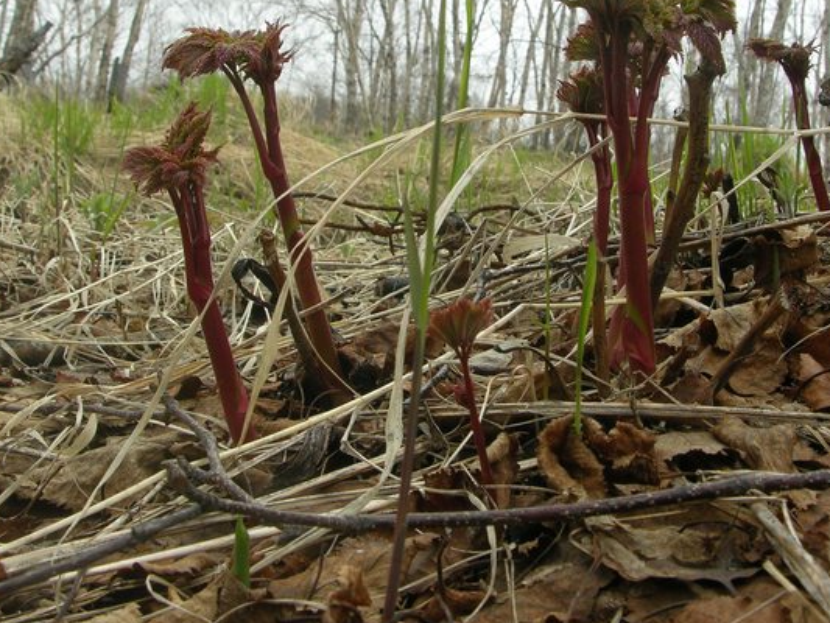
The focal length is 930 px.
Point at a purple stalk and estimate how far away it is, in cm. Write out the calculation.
Pixel: (195, 240)
Endpoints: (170, 128), (239, 443)
Span in pixels = √((239 - 170)² + (443 - 128)²) = 322 px
Physical span ≈ 13.8 cm
Depth = focal length × physical span / span in pixels = 930 × 13.8 / 322 = 39.9 cm
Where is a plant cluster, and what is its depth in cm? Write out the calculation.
Pixel: (192, 215)
Endpoints: (204, 28), (239, 439)
Span in pixels = √((239 - 204)² + (439 - 28)²) = 412 px
Physical span ≈ 18.2 cm
Depth = focal length × physical span / span in pixels = 930 × 18.2 / 412 = 41.1 cm
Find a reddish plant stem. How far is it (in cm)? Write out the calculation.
Pixel: (631, 204)
Endpoints: (618, 30), (640, 369)
Span in pixels = √((640 - 618)² + (369 - 30)²) = 340 px
Physical span ≈ 13.8 cm
Depth = focal length × physical span / span in pixels = 930 × 13.8 / 340 = 37.7 cm
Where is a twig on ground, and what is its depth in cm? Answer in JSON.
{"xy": [559, 511], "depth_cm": 28.8}
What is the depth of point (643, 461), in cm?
33.3
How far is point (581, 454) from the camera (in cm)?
34.2
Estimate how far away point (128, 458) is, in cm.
41.6
